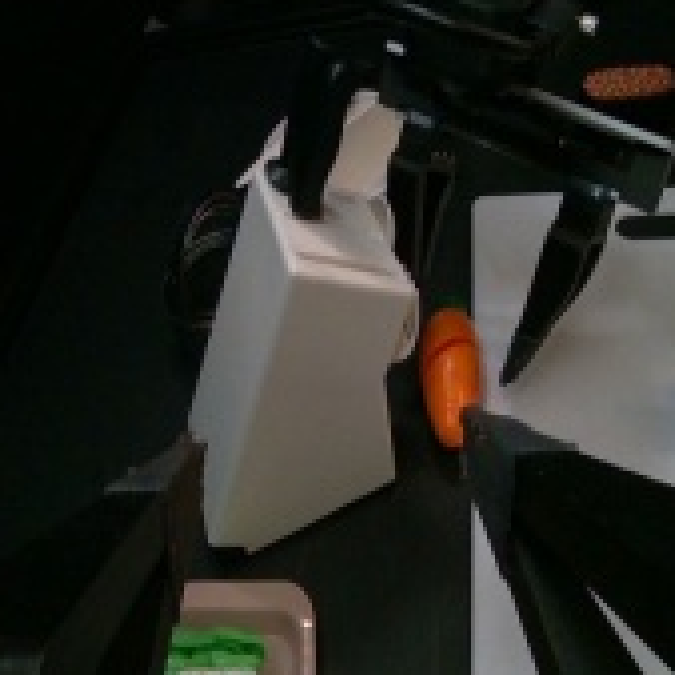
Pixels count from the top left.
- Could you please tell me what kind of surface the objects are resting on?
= A dark, black surface
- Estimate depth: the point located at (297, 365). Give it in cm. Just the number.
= 28.6
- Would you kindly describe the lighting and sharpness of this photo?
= The photo is dimly lit and somewhat blurry.
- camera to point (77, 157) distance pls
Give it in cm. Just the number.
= 59.0
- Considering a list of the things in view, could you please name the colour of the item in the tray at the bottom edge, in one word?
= Green
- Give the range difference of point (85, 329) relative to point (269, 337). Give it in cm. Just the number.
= 19.7
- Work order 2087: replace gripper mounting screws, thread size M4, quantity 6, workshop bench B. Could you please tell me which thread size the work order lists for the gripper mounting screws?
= M4 thread
